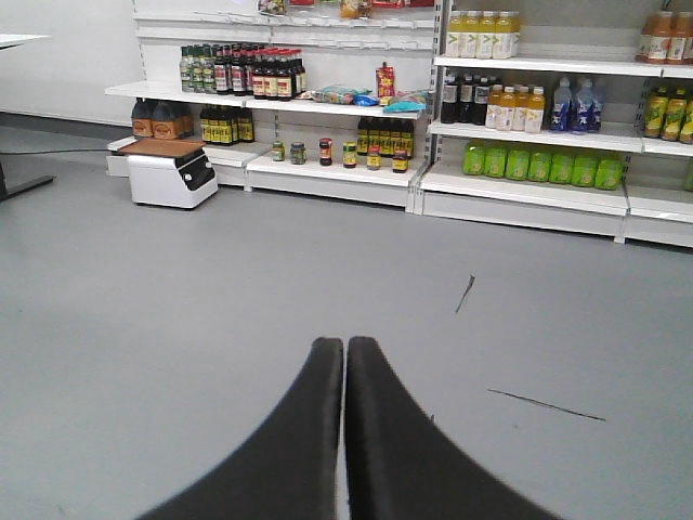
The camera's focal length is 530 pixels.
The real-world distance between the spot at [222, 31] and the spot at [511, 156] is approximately 1.74 m.
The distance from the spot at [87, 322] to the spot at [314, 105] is 1.48 m.
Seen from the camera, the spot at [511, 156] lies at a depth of 2.60 m.
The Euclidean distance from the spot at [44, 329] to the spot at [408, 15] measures 2.14 m.
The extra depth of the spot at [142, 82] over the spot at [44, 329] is 1.57 m.
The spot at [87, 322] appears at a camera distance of 1.82 m.
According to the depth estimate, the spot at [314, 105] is 2.69 m from the camera.
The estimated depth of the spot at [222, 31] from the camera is 3.05 m.
